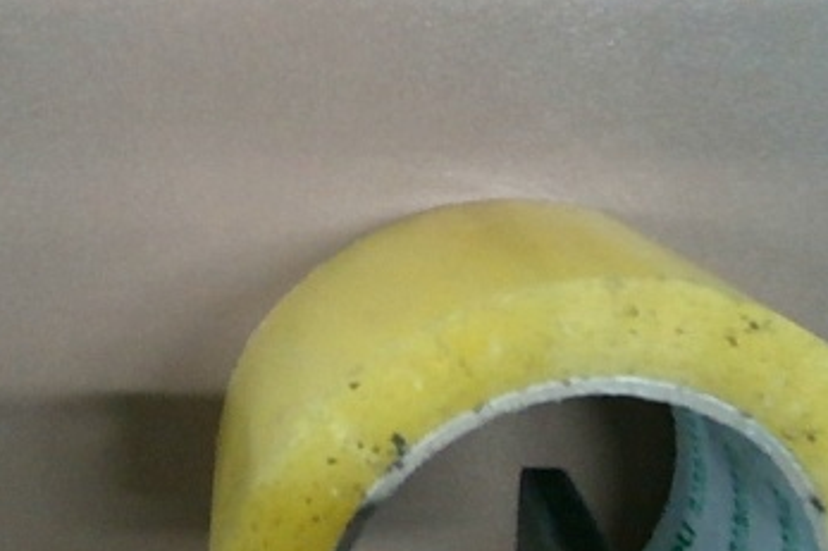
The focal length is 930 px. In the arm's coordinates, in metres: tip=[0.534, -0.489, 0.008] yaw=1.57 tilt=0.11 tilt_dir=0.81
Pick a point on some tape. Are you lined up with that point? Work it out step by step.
Tape: at (487, 316)
Where the gripper would land: (247, 517)
Offset right in the image: about 0.034 m
Offset up in the image: about 0.048 m
Image right, in the arm's axes = (cos(yaw), sin(yaw)) = (cos(1.57), sin(1.57)) = (0.001, 1.000)
Image up, in the arm's axes = (-sin(yaw), cos(yaw)) = (-1.000, 0.001)
Move = offset right * image right + offset up * image up = 0.034 * (0.001, 1.000) + 0.048 * (-1.000, 0.001) = (-0.048, 0.034) m
Goal = tip + move = (0.534, -0.489) + (-0.048, 0.034) = (0.486, -0.455) m
Length of the move = sqrt((-0.048)^2 + 0.034^2) = 0.059 m
Lined up (within 0.02 m)? 0.059 >= 0.02, so no
